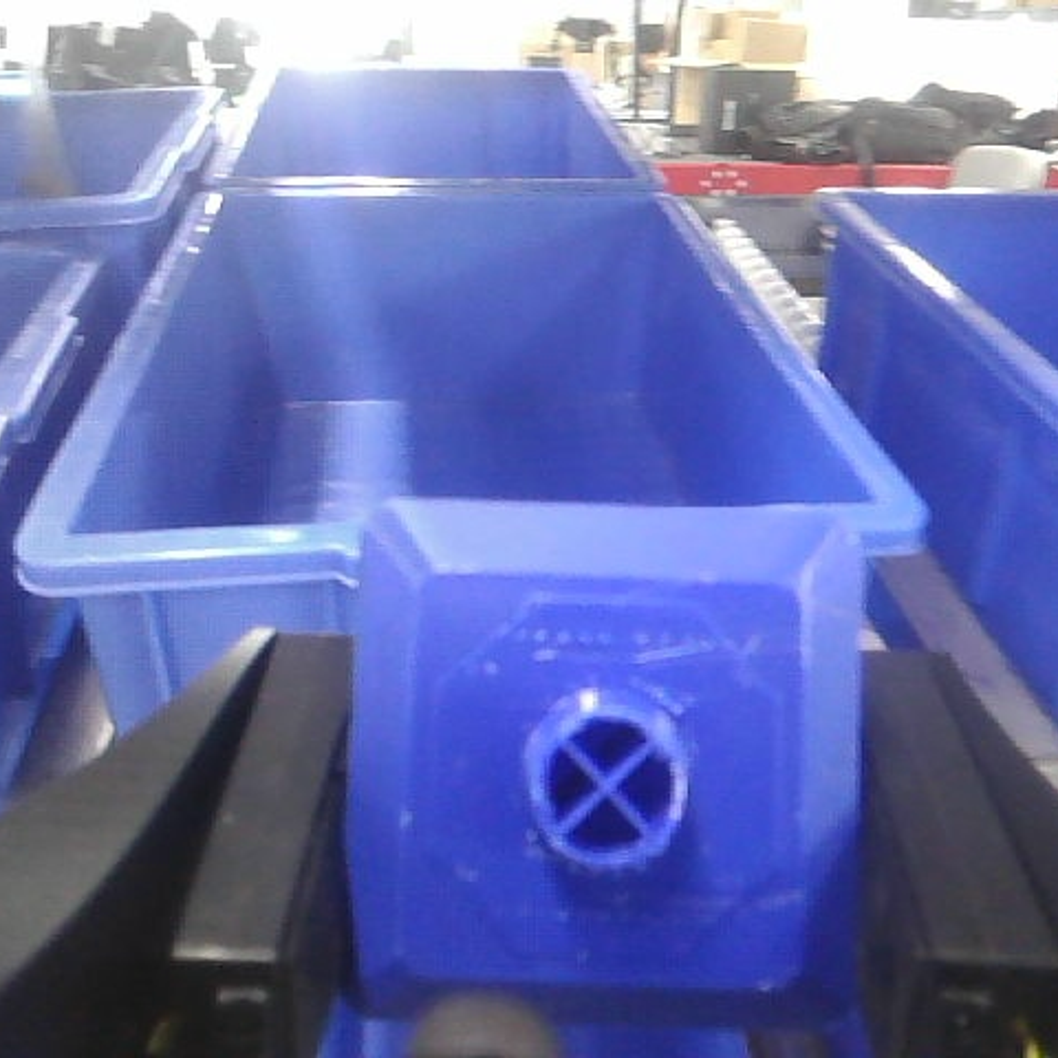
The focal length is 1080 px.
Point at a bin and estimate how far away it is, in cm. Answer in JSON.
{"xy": [331, 353], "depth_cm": 81.5}
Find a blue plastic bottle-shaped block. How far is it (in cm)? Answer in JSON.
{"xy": [605, 794], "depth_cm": 8.8}
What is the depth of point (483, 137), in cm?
124.6
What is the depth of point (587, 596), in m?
0.089
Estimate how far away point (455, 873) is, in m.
0.092
